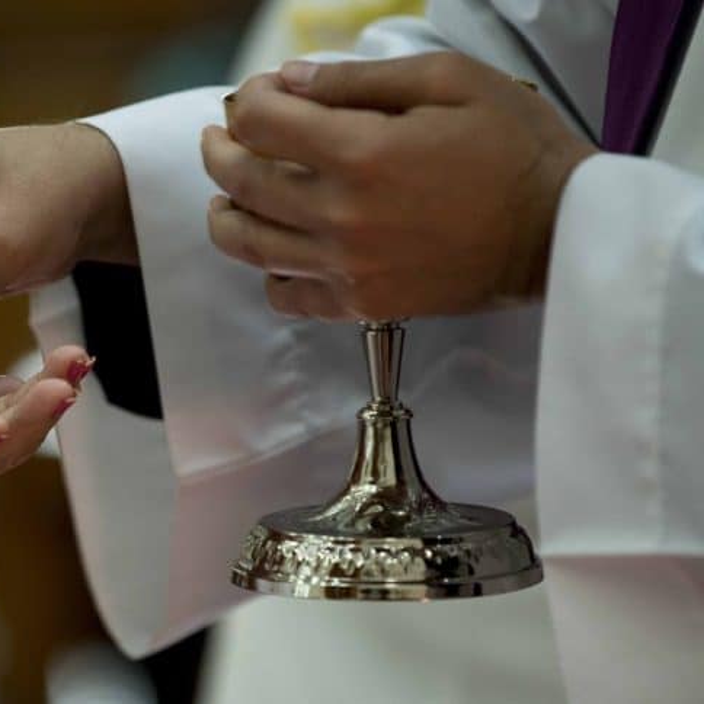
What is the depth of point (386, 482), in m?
1.89
